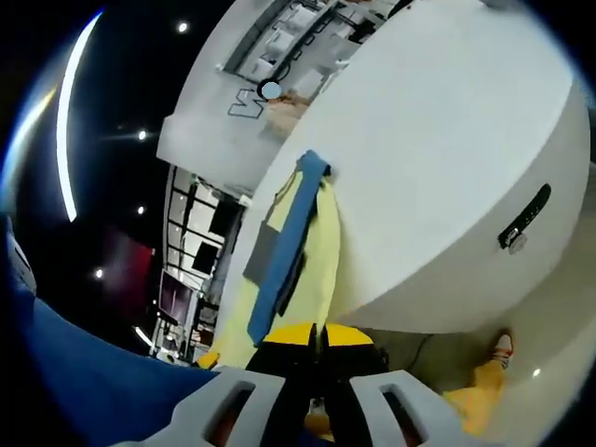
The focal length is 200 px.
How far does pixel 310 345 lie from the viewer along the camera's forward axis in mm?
86

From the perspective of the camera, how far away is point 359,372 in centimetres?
6.2

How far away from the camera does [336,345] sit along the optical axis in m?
0.081

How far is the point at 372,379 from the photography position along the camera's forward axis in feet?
0.180

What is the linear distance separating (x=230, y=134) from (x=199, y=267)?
2042 mm

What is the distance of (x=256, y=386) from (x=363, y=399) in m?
0.036

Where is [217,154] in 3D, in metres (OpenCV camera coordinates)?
(-1.304, -1.138, 2.424)

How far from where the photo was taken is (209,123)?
210.2 cm

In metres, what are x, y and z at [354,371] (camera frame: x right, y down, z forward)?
(0.018, 0.054, 0.063)

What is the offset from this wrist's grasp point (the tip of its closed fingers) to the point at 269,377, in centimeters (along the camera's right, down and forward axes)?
(-2.6, -0.3, -7.0)

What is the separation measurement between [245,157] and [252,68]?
48.88 inches

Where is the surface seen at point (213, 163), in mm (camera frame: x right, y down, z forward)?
(-1399, -1038, 2520)

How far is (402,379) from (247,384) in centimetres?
5.6

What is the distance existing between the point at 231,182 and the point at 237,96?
126.9 centimetres

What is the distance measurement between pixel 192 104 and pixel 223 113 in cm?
50.4

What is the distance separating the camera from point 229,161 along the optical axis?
250.8 cm

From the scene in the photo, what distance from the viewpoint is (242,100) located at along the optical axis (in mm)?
1937

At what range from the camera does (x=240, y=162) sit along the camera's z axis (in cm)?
251.8

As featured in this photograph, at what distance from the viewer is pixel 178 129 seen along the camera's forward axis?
2096 mm
